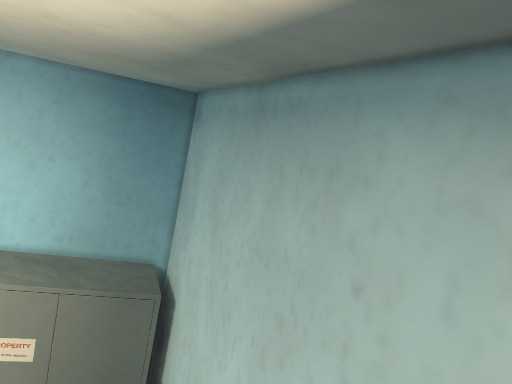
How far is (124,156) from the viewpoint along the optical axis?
2.398 metres

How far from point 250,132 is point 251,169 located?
0.453 feet

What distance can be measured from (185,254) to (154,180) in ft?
1.794

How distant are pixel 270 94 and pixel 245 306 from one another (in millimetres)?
602

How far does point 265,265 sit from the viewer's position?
111.7 cm

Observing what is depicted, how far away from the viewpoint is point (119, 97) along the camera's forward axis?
2337mm

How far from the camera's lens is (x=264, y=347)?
3.430ft

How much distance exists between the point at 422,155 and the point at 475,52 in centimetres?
14.5

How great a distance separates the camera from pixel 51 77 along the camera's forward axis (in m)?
2.226

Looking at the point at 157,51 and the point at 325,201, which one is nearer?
the point at 325,201

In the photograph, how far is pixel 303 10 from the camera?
1.780 ft

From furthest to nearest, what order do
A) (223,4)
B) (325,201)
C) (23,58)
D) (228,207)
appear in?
(23,58) > (228,207) > (325,201) > (223,4)

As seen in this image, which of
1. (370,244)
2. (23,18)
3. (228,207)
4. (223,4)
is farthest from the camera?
(228,207)

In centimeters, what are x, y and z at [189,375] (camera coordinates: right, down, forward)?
(-25.5, 70.4, 170.0)

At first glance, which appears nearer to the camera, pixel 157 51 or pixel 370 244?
pixel 370 244

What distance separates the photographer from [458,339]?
0.510 metres

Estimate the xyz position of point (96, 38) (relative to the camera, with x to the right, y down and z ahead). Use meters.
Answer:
(-0.409, -0.393, 1.136)

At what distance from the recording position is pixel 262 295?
110.6 centimetres

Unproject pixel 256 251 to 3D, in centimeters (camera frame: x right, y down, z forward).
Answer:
(0.1, 16.0, 119.4)

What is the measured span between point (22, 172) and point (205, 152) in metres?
0.993

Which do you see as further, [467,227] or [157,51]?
[157,51]

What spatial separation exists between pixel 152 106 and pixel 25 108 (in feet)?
2.039

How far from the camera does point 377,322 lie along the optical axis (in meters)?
0.656
